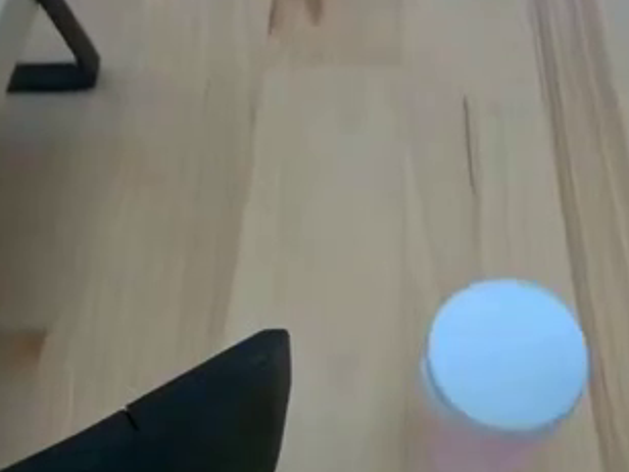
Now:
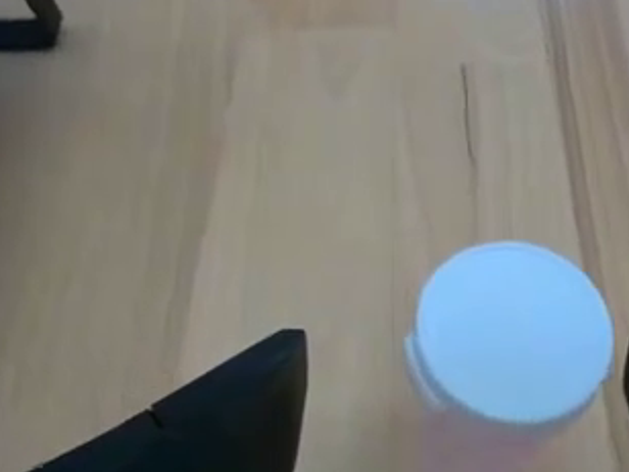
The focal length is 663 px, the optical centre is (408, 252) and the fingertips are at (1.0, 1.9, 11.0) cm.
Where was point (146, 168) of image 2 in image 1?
[181, 200]
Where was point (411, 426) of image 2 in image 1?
[424, 430]
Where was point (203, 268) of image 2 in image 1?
[235, 292]
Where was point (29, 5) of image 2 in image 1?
[71, 49]
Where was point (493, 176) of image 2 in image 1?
[492, 201]
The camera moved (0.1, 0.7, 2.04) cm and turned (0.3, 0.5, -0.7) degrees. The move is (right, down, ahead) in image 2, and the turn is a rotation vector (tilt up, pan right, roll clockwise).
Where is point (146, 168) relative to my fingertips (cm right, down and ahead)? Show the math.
Same point in image 1: (181, 200)
Lens distortion: small
Without the rotation = (181, 200) rotated by (-0.3, -0.5, 0.7) degrees = (175, 201)
Shift in y = 201 − 168 = 33 px
Pixels from centre = 201 − 252 = -51 px
Depth = (focal length × move down − pixels from centre × move ahead) ÷ shift = (663 × 0.7 − (-51) × 2.04) ÷ 33 = (464.1 − (-104.04)) ÷ 33 = 568.14 ÷ 33 = 17.2 cm
Right of the camera = (x − centre x) × depth ÷ focal length = (146 − 408) × 17.2 ÷ 663 = -6.8 cm
Down from the camera = (y − centre y) × depth ÷ focal length = (168 − 252) × 17.2 ÷ 663 = -2.2 cm
Offset = (right, down, depth) − fingertips = (-6.8, -2.2, 17.2) − (1.0, 1.9, 11.0) = (-7.8, -4.1, 6.2) cm
Would closing now pinch that exact spot? no
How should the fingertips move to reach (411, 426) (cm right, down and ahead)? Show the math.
Same point in image 1: (424, 430)
Lens distortion: small
Without the rotation = (424, 430) rotated by (-0.3, -0.5, 0.7) degrees = (416, 434)
Shift in y = 434 − 426 = 8 px, too small to triangulate
Estimated depth ≈ 14.2 cm
Right of the camera = (x − centre x) × depth ÷ focal length = (411 − 408) × 14.2 ÷ 663 = 0.1 cm
Down from the camera = (y − centre y) × depth ÷ focal length = (426 − 252) × 14.2 ÷ 663 = 3.7 cm
Offset = (right, down, depth) − fingertips = (0.1, 3.7, 14.2) − (1.0, 1.9, 11.0) = (-0.9, 1.8, 3.2) cm
Would closing now pinch that exact spot? no
